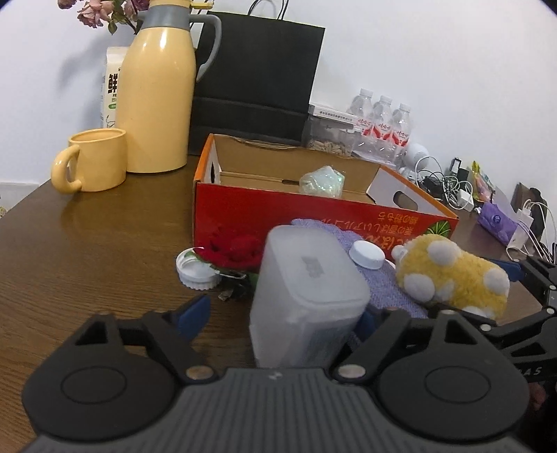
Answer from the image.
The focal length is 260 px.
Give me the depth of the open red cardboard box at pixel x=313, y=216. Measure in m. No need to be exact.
The camera is 0.24 meters from the open red cardboard box at pixel x=313, y=216.
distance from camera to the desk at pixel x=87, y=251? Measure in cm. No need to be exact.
Estimated at 21 centimeters.
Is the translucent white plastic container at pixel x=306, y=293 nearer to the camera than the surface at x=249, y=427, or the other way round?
Closer: the surface at x=249, y=427
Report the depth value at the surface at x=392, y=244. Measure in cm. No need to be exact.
Looks like 29 centimeters.
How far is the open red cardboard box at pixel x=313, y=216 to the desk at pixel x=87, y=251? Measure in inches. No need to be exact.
Straight line: 9 inches.
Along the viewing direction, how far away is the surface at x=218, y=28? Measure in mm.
Roughly 327 millimeters.
